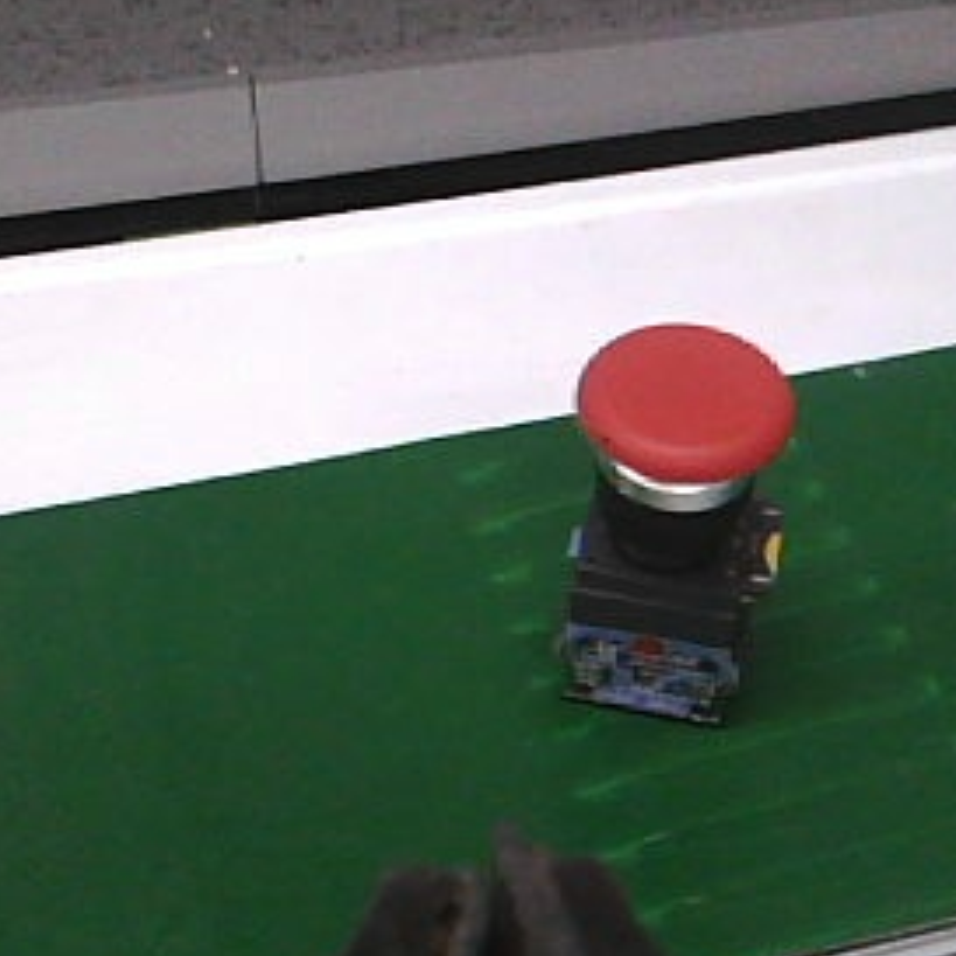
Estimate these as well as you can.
gripper aperture needed for the red round cap at (681, 400) (cm)? approx. 3.6 centimetres
i need the depth for the red round cap at (681, 400)
I need it in cm. approx. 29.3 centimetres
